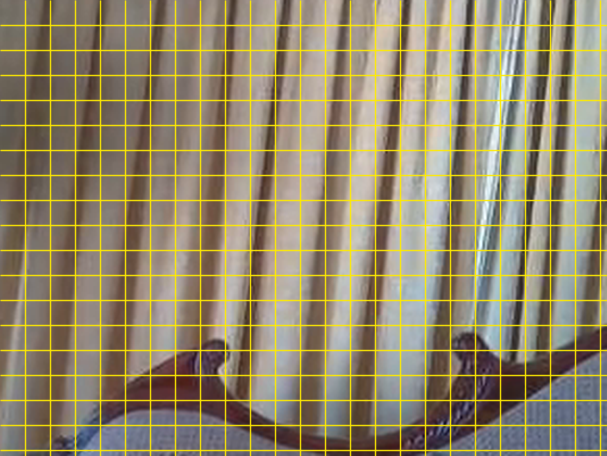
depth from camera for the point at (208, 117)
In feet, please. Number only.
7.7
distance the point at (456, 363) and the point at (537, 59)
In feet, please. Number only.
2.9
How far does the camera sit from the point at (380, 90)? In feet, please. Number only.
7.8
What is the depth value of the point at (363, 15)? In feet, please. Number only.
7.9
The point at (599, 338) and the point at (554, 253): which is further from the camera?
point at (554, 253)
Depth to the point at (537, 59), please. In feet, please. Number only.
8.0
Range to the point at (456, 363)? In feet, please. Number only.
7.7
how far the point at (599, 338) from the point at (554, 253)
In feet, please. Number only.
2.0
